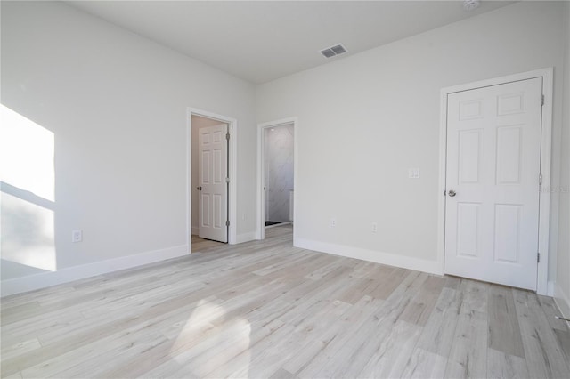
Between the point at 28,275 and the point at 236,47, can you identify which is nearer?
the point at 28,275

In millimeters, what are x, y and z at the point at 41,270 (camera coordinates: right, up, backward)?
(-2382, -797, -2490)

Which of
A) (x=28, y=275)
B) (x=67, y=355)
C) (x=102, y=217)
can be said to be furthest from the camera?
(x=102, y=217)

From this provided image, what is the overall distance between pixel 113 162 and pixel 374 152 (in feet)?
10.7

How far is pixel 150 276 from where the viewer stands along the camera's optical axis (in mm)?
2842

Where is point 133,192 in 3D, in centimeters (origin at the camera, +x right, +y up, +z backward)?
(-188, -4, -315)

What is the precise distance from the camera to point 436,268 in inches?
117

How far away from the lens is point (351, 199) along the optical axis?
3.67 m

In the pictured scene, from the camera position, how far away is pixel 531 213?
8.11 feet

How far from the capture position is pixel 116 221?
301 centimetres

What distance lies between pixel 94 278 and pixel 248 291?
1.72 meters

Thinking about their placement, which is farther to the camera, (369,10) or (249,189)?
(249,189)

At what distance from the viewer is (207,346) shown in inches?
63.8

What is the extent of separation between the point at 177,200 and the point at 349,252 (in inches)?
101

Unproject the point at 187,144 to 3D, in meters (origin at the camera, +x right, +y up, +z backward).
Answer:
(-1.42, 0.66, -3.71)

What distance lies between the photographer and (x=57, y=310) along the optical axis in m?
2.08

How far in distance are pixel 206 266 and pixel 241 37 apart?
9.52 ft

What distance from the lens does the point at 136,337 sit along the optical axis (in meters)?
1.71

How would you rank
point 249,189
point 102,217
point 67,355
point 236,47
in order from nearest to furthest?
point 67,355, point 102,217, point 236,47, point 249,189

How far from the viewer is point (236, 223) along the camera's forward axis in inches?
175

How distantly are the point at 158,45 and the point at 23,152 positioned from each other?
200 cm

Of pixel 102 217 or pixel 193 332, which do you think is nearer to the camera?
pixel 193 332

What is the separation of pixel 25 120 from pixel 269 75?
3181mm
